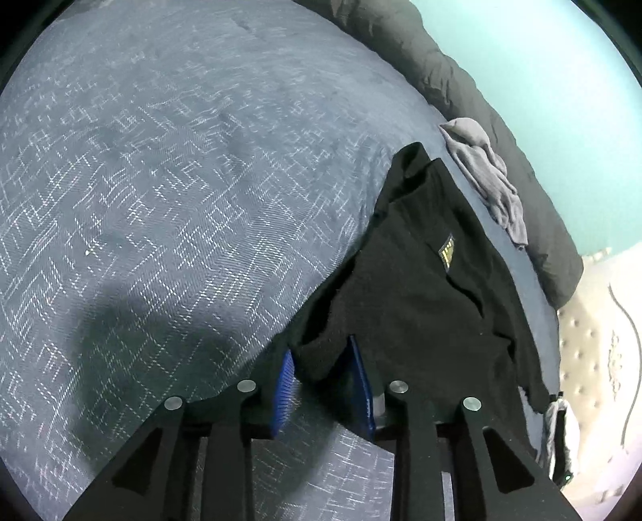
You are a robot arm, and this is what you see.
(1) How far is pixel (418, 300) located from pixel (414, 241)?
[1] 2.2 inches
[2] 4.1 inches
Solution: 1
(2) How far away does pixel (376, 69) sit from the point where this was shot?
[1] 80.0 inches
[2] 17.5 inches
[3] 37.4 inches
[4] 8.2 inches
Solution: 2
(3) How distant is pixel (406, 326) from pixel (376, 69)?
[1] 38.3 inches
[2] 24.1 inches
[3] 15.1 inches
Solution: 2
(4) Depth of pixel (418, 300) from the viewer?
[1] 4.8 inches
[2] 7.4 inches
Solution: 2
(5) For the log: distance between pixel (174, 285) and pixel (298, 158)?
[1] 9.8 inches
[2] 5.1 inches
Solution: 2
